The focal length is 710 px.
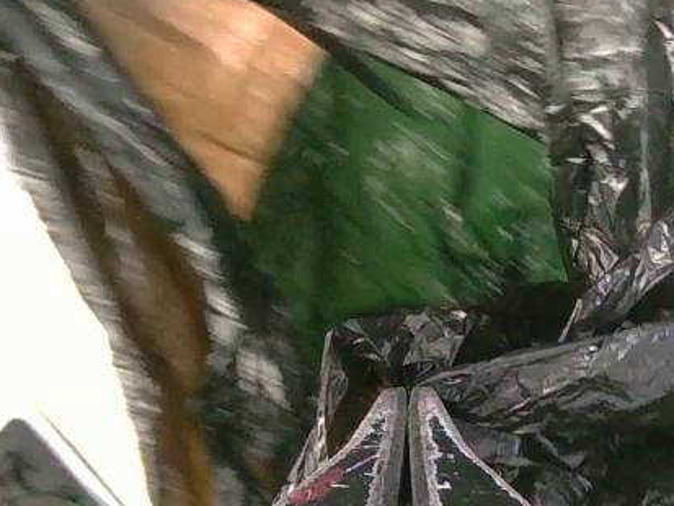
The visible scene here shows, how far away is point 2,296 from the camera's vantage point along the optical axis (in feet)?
2.143

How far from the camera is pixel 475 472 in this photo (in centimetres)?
9.3

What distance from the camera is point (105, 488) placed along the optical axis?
568mm

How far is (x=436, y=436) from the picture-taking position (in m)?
0.108

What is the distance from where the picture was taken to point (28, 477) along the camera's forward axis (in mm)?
563

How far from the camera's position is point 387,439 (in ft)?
0.352

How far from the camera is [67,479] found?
0.565 meters
